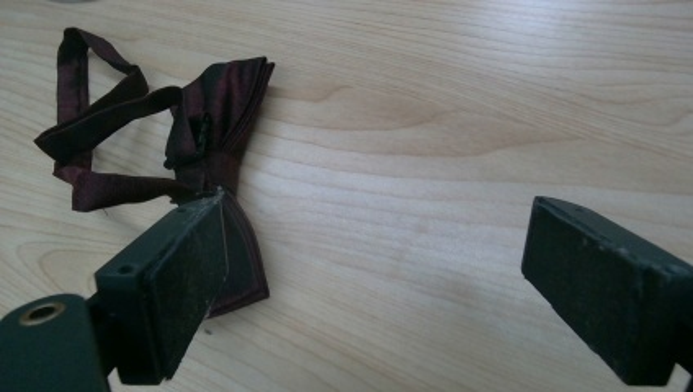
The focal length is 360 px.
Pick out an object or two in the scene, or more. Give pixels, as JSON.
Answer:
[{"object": "bow tie", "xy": [218, 115]}]

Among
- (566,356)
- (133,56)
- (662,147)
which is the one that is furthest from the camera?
(133,56)

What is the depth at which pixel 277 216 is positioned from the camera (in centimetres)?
15.9

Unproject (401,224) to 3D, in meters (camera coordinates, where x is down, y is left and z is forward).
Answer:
(0.012, -0.023, 0.150)

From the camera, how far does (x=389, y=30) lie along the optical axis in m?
0.187

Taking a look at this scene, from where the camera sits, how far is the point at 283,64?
0.188 metres

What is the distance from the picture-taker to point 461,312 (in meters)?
0.135

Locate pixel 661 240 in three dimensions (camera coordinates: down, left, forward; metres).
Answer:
(0.017, -0.120, 0.134)

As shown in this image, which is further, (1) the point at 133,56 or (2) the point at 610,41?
(1) the point at 133,56

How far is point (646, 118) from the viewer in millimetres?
151

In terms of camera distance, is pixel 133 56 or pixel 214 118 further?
pixel 133 56

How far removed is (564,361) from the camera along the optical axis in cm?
12.5

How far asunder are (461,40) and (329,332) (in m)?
0.152

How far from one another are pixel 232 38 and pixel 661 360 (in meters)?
0.217

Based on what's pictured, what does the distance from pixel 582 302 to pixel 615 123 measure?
4.59 inches

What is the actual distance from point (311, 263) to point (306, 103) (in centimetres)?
8.0

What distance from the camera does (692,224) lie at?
0.134 m

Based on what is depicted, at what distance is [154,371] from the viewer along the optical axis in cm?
6.4
